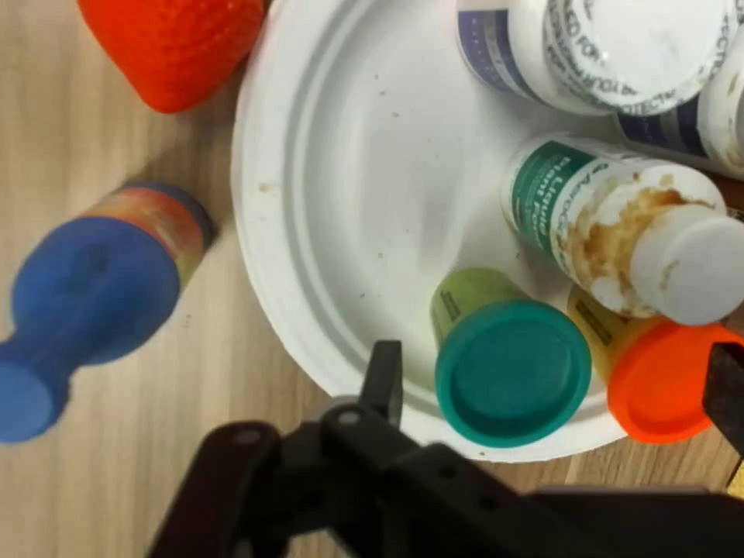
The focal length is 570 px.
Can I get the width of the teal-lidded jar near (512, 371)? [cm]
4.8cm.
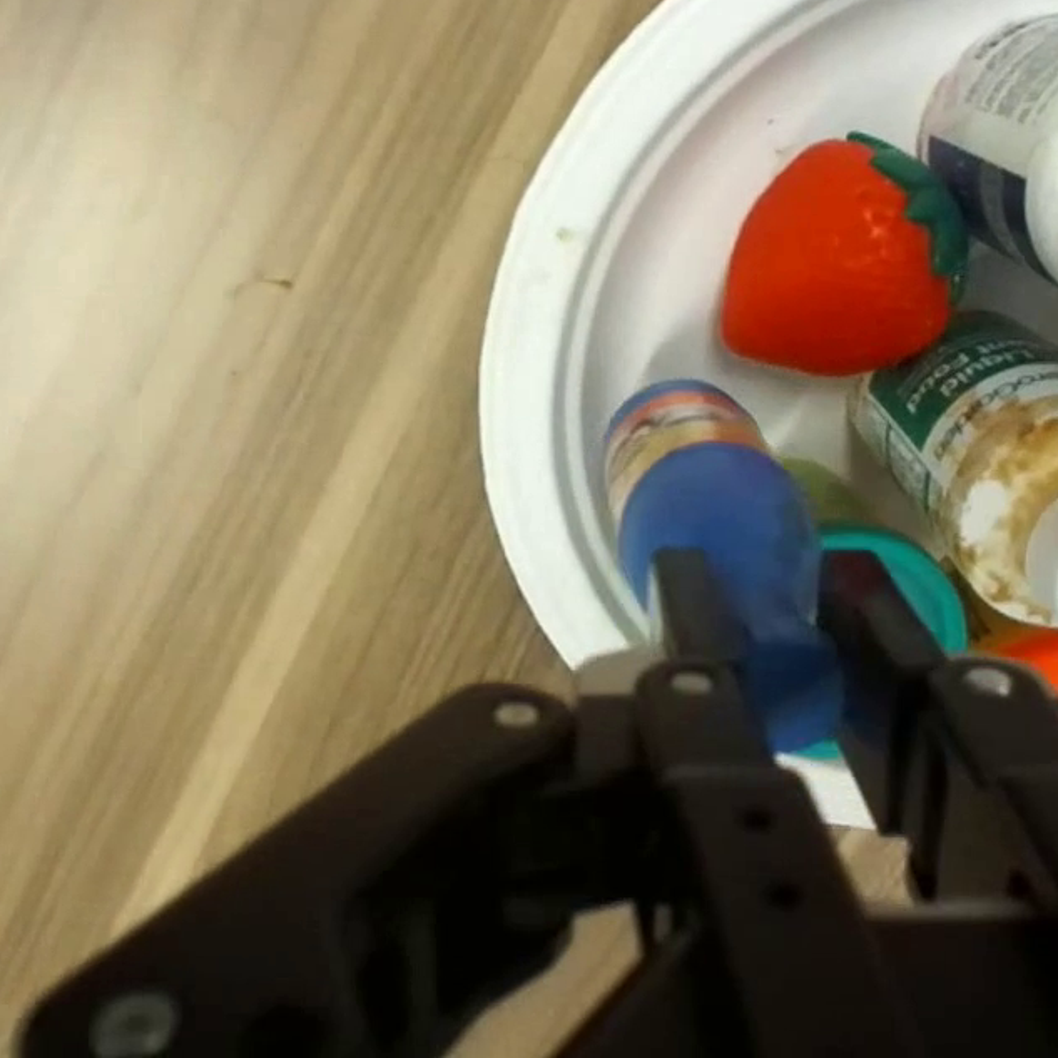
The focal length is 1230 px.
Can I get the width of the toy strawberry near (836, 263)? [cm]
4.3cm.
